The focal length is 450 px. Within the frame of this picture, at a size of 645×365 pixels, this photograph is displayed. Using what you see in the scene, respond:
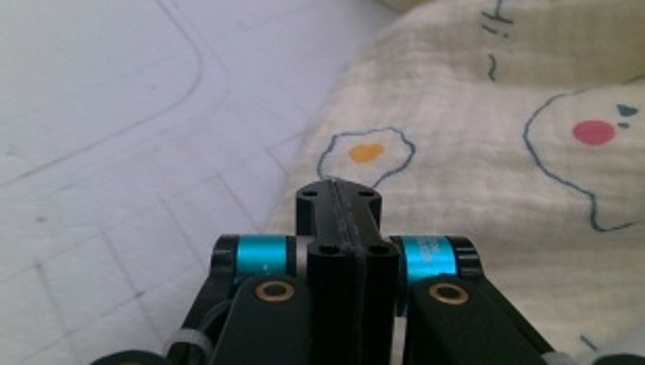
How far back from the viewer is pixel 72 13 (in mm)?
184

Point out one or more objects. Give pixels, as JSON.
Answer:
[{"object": "cloth", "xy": [514, 157]}]

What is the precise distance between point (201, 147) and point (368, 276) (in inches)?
3.74

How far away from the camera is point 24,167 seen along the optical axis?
139mm

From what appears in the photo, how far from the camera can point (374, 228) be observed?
86 mm

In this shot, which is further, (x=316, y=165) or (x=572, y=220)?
(x=316, y=165)

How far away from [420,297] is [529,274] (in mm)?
59

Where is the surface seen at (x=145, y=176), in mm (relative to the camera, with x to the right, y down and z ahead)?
(-58, -2, 143)

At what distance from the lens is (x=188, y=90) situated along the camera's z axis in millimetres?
167

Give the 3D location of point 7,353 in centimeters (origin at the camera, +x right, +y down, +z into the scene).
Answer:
(-8.0, 4.3, 10.7)

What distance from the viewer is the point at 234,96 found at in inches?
6.62

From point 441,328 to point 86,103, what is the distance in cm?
14.6

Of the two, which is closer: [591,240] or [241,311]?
[241,311]

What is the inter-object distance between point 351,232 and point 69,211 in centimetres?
9.5

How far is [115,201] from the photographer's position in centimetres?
13.7

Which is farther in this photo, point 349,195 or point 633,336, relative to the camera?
point 633,336

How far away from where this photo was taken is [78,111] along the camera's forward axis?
154mm

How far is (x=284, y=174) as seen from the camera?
151mm
